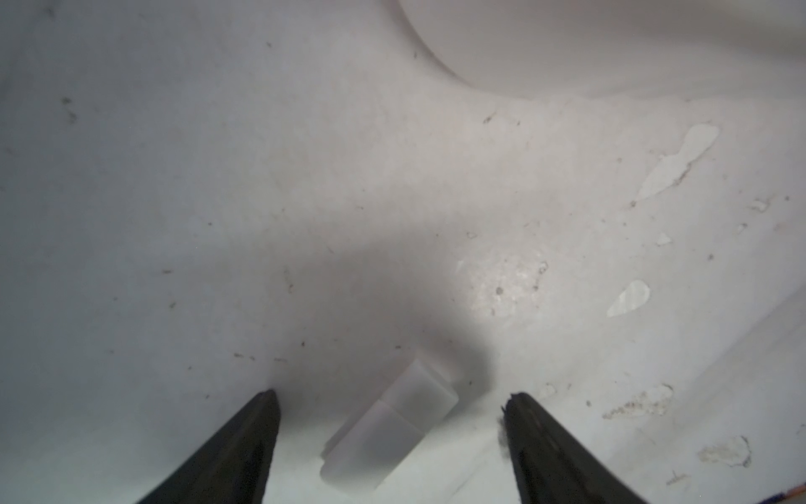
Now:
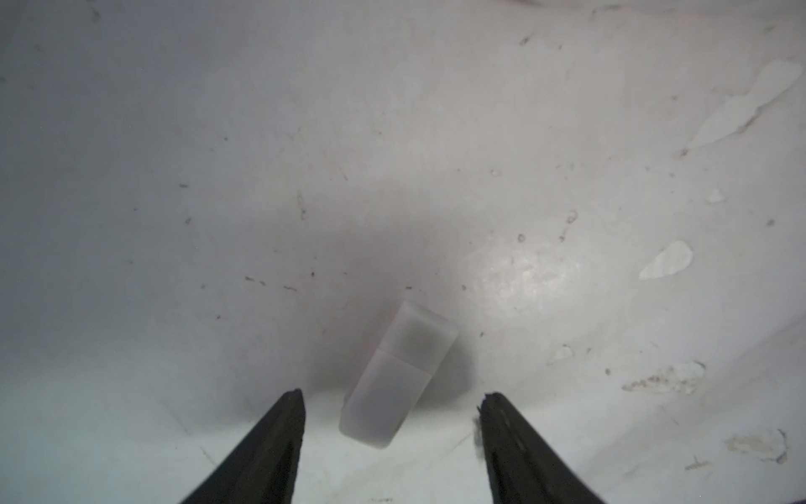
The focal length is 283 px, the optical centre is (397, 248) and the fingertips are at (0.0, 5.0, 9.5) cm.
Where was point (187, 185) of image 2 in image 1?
[170, 270]
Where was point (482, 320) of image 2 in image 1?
[469, 369]
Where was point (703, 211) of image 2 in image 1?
[654, 253]
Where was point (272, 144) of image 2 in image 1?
[256, 225]
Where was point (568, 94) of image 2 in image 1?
[529, 162]
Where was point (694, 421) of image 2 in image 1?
[669, 438]
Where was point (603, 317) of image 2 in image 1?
[579, 354]
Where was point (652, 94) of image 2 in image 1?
[601, 158]
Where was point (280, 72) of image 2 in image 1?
[261, 158]
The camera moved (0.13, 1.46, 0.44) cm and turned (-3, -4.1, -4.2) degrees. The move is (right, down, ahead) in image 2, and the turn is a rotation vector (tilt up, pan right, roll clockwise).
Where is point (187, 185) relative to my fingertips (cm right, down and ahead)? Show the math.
In image 1: (170, 270)
Lens distortion: small, but non-square pixels can throw off triangulation
Depth ~ 8.4 cm
Right of the camera = (x - centre x) * depth / focal length = (187 - 397) * 8.4 / 283 = -6.2 cm
Down from the camera = (y - centre y) * depth / focal length = (185 - 248) * 8.4 / 283 = -1.9 cm
From the fingertips = (right, down, depth) - fingertips = (-6.2, -1.9, 8.4) - (0.0, 5.0, 9.5) = (-6.2, -6.9, -1.1) cm
Between the fingers? no
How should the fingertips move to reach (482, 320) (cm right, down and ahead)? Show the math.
In image 1: (469, 369)
Lens distortion: small
Without the rotation = (469, 369) rotated by (3, 4.1, 4.2) degrees = (481, 360)
Disparity in y = 360 - 320 = 40 px
Pixels from centre = 360 - 248 = 112 px
Depth = (focal length * move down - pixels from centre * move ahead) / disparity = (283 * 1.46 - 112 * 0.44) / 40 = (413.18 - 49.28) / 40 = 363.9 / 40 = 9.1 cm
Right of the camera = (x - centre x) * depth / focal length = (482 - 397) * 9.1 / 283 = 2.7 cm
Down from the camera = (y - centre y) * depth / focal length = (320 - 248) * 9.1 / 283 = 2.3 cm
From the fingertips = (right, down, depth) - fingertips = (2.7, 2.3, 9.1) - (0.0, 5.0, 9.5) = (2.7, -2.7, -0.4) cm
Between the fingers? no
